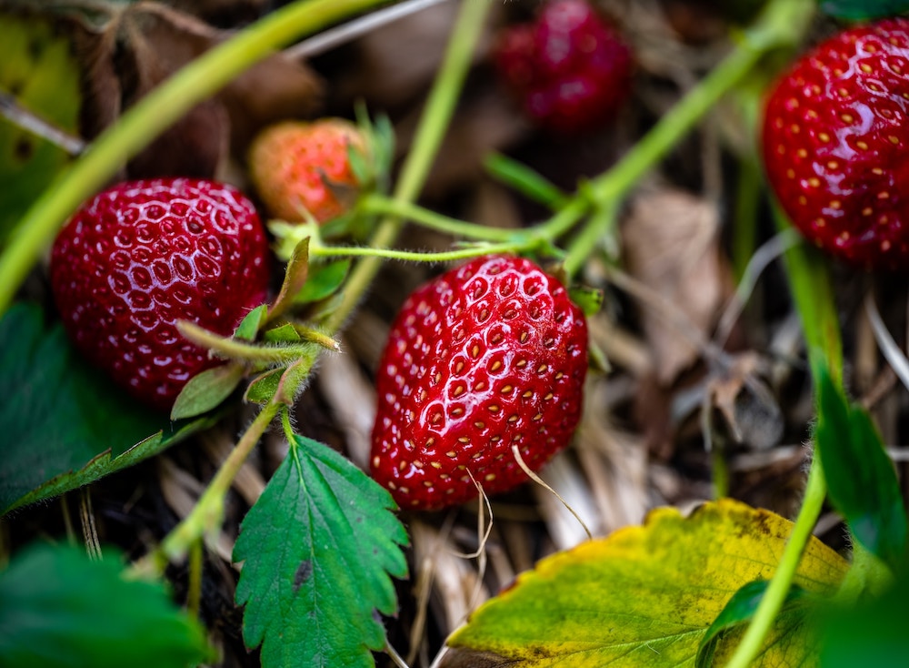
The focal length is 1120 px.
What's the as-the-crow-flies distance from the unripe orange strawberry at (306, 168) to the strawberry stem at (419, 254)? No need to be exact. Roughly 0.03 m.
Please determine whether the ripe red strawberry at (476, 382) is closer to the camera than the unripe orange strawberry at (306, 168). (yes/no) Yes.
What's the depth to the strawberry stem at (419, 254)? No need to be exact. Roughly 0.13 m.
Estimate the distance that separates the brown dried leaf at (674, 270) and point (486, 322). No need to be exact. Roughly 0.05 m.
Depth estimate for the brown dried leaf at (674, 270), please. No need to be exact. Roughly 0.17 m.
Does point (486, 322) or point (748, 459) sit farther from the camera? Point (748, 459).
How far does the camera sit from point (454, 359)? No need to be exact. Roughly 0.13 m.
How far is point (326, 406) from where the picture was taken? No need to be exact. Roughly 0.16 m.
